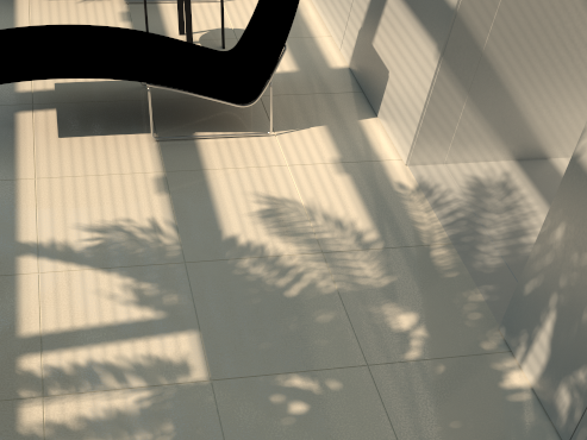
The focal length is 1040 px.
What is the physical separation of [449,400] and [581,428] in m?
0.71

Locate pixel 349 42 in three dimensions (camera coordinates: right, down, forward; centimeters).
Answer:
(47, -138, 894)

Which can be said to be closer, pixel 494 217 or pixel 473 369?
pixel 473 369

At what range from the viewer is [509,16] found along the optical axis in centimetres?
704

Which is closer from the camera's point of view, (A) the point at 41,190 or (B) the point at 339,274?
(B) the point at 339,274

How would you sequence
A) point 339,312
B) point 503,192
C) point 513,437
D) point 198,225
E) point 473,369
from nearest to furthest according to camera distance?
point 513,437, point 473,369, point 339,312, point 198,225, point 503,192

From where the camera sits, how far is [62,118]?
7.87 m

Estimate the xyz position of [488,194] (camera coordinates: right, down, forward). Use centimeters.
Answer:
(130, -17, 711)

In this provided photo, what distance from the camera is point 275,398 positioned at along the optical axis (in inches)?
203

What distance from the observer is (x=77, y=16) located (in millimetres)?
9597

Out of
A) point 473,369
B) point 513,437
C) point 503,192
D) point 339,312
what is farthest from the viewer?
point 503,192

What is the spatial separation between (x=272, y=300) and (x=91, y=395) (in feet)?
4.08

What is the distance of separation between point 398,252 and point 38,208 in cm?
223

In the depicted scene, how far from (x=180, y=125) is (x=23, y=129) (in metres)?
1.07

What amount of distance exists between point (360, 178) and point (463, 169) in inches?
29.6

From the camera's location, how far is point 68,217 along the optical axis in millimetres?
6673

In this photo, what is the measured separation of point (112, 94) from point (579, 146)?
13.4 feet

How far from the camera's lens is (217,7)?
32.6 ft

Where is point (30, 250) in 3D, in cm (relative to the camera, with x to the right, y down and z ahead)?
(-153, 19, 632)

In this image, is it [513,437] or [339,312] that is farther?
[339,312]

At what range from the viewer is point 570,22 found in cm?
714

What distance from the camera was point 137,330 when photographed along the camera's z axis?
5.66m

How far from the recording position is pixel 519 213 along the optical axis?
6.90m
